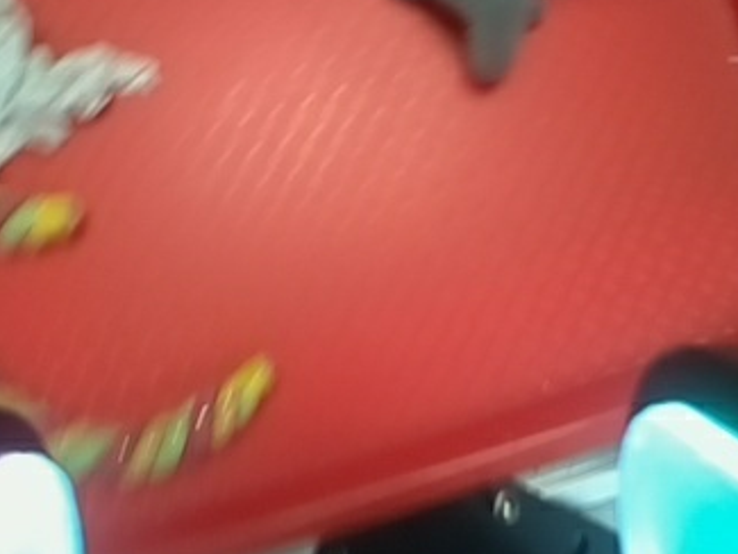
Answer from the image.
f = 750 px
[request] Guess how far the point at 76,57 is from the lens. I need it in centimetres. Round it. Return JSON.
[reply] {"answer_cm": 27}
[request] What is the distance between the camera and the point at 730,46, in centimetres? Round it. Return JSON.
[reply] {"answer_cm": 28}
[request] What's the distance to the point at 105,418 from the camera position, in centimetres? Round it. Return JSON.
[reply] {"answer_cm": 28}
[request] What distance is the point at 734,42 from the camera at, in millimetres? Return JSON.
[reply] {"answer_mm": 282}
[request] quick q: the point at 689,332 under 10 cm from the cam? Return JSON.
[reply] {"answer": false}
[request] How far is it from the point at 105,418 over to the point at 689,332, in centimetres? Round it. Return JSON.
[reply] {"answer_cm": 22}
